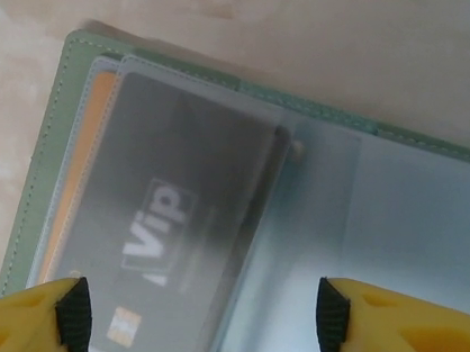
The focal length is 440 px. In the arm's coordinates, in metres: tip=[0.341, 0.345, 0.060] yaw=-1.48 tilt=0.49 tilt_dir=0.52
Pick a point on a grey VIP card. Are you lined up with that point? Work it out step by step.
Grey VIP card: at (179, 229)
Going straight down, the gripper lands at: (232, 250)
Offset right in the image ≈ -0.016 m
Offset up in the image ≈ 0.005 m
Image right, in the arm's axes = (cos(yaw), sin(yaw)) = (cos(-1.48), sin(-1.48)) = (0.091, -0.996)
Image up, in the arm's axes = (-sin(yaw), cos(yaw)) = (0.996, 0.091)
Move = offset right × image right + offset up × image up = -0.016 × (0.091, -0.996) + 0.005 × (0.996, 0.091) = (0.004, 0.016) m
Goal = tip + move = (0.341, 0.345) + (0.004, 0.016) = (0.345, 0.361) m
Distance to move = √(0.004² + 0.016²) = 0.016 m
Lined up (within 0.02 m)? 0.016 < 0.02, so yes
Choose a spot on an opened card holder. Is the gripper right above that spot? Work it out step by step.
Opened card holder: at (44, 184)
Going straight down, the gripper lands at: (232, 250)
Offset right in the image ≈ -0.067 m
Offset up in the image ≈ 0.017 m
Image right, in the arm's axes = (cos(yaw), sin(yaw)) = (cos(-1.48), sin(-1.48)) = (0.091, -0.996)
Image up, in the arm's axes = (-sin(yaw), cos(yaw)) = (0.996, 0.091)
Move = offset right × image right + offset up × image up = -0.067 × (0.091, -0.996) + 0.017 × (0.996, 0.091) = (0.011, 0.068) m
Goal = tip + move = (0.341, 0.345) + (0.011, 0.068) = (0.352, 0.413) m
Distance to move = √(0.011² + 0.068²) = 0.069 m
Lined up (within 0.02 m)? 0.069 ≥ 0.02, so no
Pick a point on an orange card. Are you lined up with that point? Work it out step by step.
Orange card: at (81, 146)
Going straight down, the gripper lands at: (232, 250)
Offset right in the image ≈ -0.049 m
Offset up in the image ≈ 0.031 m
Image right, in the arm's axes = (cos(yaw), sin(yaw)) = (cos(-1.48), sin(-1.48)) = (0.091, -0.996)
Image up, in the arm's axes = (-sin(yaw), cos(yaw)) = (0.996, 0.091)
Move = offset right × image right + offset up × image up = -0.049 × (0.091, -0.996) + 0.031 × (0.996, 0.091) = (0.026, 0.052) m
Goal = tip + move = (0.341, 0.345) + (0.026, 0.052) = (0.367, 0.397) m
Distance to move = √(0.026² + 0.052²) = 0.058 m
Lined up (within 0.02 m)? 0.058 ≥ 0.02, so no
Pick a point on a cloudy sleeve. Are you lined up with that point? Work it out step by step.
Cloudy sleeve: at (426, 218)
Going straight down, the gripper lands at: (232, 250)
Offset right in the image ≈ 0.054 m
Offset up in the image ≈ 0.011 m
Image right, in the arm's axes = (cos(yaw), sin(yaw)) = (cos(-1.48), sin(-1.48)) = (0.091, -0.996)
Image up, in the arm's axes = (-sin(yaw), cos(yaw)) = (0.996, 0.091)
Move = offset right × image right + offset up × image up = 0.054 × (0.091, -0.996) + 0.011 × (0.996, 0.091) = (0.016, -0.053) m
Goal = tip + move = (0.341, 0.345) + (0.016, -0.053) = (0.357, 0.292) m
Distance to move = √(0.016² + (-0.053)²) = 0.055 m
Lined up (within 0.02 m)? 0.055 ≥ 0.02, so no
